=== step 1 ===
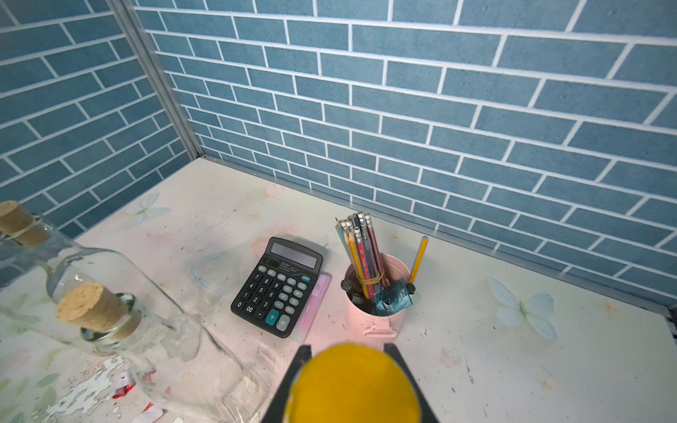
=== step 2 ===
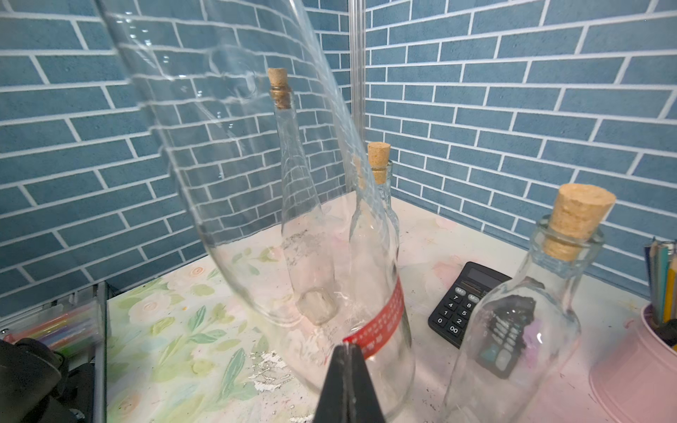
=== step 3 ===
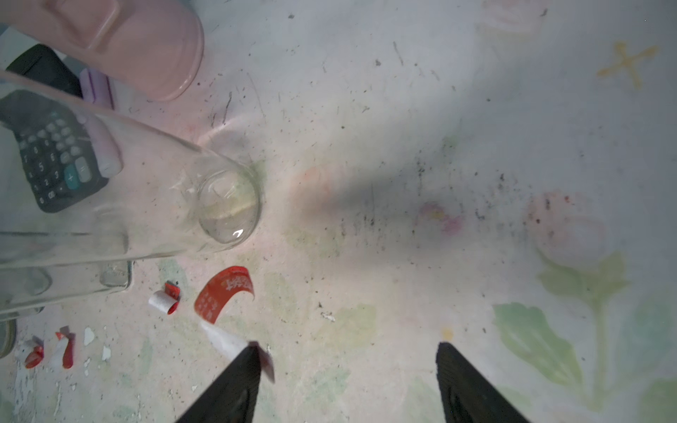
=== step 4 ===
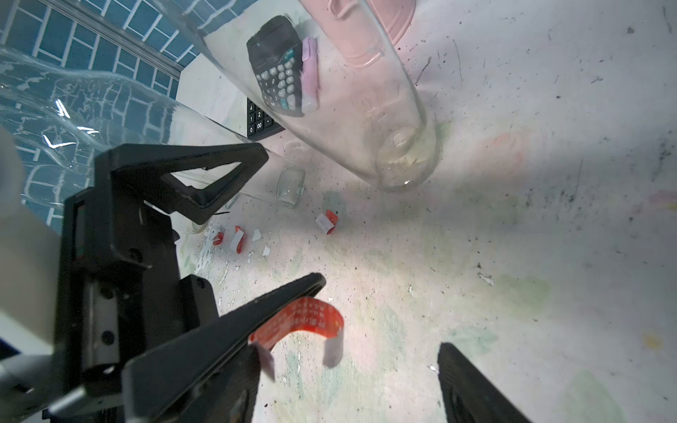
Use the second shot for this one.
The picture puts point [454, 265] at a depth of 19.8 inches.
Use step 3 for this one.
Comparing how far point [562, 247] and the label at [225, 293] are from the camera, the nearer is point [562, 247].
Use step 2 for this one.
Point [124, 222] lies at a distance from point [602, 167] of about 35.8 inches.
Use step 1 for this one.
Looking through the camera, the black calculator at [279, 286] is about 17.0 inches away.
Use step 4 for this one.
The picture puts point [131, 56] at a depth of 26.2 inches.
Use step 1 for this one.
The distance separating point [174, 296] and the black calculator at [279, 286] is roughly 8.1 inches.
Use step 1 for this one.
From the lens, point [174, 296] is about 17.7 inches away.
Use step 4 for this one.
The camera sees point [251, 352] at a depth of 3.5 inches.
